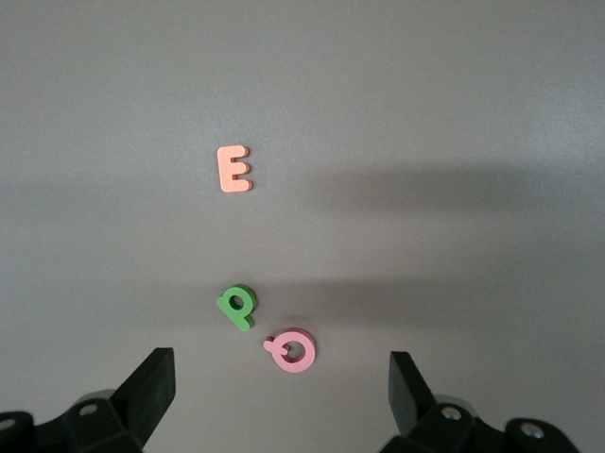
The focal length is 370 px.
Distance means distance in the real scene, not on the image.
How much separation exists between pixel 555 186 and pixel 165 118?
0.269 metres

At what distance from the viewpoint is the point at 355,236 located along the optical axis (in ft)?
0.848

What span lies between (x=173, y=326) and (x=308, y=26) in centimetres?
23.8

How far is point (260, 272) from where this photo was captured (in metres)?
0.270

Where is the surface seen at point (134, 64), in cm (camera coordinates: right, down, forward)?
(-11.9, -11.6, 25.4)

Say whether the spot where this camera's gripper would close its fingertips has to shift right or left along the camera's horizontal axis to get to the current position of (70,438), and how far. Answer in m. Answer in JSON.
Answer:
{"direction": "left", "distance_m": 0.053}

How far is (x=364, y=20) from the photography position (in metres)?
0.234

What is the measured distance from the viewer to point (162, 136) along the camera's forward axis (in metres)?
0.261

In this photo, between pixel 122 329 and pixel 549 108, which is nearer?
pixel 549 108

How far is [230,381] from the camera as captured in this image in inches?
11.36

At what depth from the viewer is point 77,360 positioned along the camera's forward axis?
0.983 ft

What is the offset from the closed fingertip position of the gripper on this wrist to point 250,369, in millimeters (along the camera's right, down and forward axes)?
(-33, 46, 121)

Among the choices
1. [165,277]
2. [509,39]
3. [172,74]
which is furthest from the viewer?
[165,277]

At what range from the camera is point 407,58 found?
23.5 cm

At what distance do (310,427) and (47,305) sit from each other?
0.233 meters

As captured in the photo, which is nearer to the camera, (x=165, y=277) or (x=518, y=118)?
(x=518, y=118)

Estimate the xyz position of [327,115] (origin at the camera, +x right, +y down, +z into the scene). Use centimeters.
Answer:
(1.5, -7.7, 24.6)

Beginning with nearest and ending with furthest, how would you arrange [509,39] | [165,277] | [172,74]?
[509,39] < [172,74] < [165,277]

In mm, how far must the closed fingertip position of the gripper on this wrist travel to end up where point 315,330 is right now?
112

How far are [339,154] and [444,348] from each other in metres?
0.160

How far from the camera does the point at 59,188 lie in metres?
0.276

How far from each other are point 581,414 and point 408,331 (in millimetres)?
138

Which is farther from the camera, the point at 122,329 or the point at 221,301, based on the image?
the point at 122,329

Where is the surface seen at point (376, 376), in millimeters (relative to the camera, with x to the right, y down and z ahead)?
(54, 110, 275)

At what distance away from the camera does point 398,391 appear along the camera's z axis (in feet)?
0.438

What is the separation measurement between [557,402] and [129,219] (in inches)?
13.50

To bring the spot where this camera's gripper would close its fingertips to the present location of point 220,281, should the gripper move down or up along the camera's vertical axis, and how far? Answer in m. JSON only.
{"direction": "up", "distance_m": 0.024}
